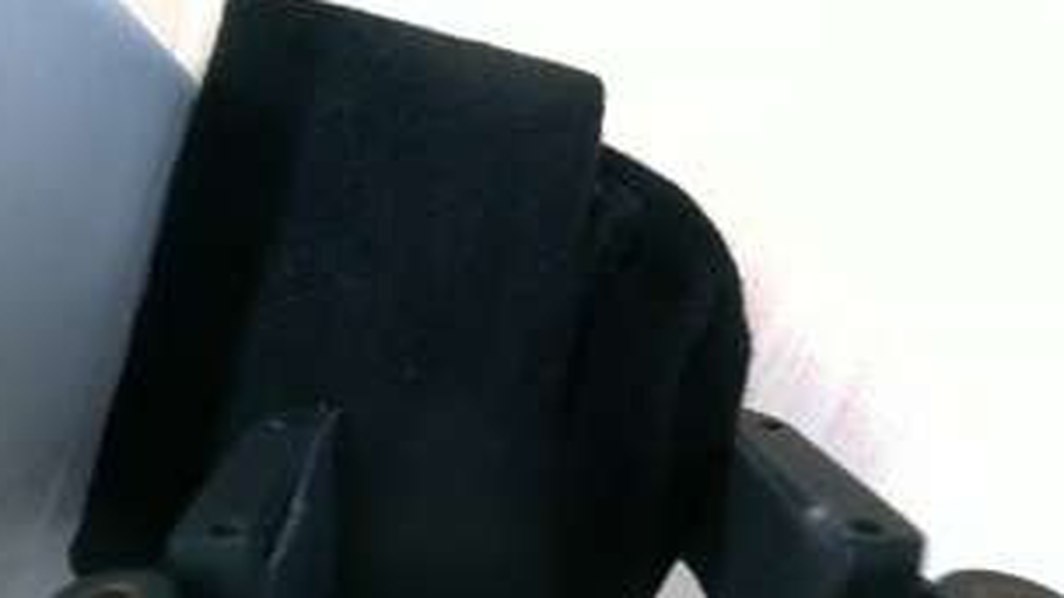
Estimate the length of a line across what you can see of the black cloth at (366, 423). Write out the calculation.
Actual size ≈ 7.5 cm
Opposite edges: (131, 360), (702, 513)
Size in the image = √((702 − 131)² + (513 − 360)²) = 591 px
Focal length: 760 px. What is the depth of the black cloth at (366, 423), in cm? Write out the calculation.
Distance = focal length × actual size ÷ size in the image = 760 × 7.5 ÷ 591 = 9.6 cm
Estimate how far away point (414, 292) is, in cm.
9.4
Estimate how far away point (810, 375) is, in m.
0.118
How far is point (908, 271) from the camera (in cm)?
11.6
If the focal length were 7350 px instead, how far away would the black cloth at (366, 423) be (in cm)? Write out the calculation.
Distance = focal length × actual size ÷ size in the image = 7350 × 7.5 ÷ 591 = 93.3 cm
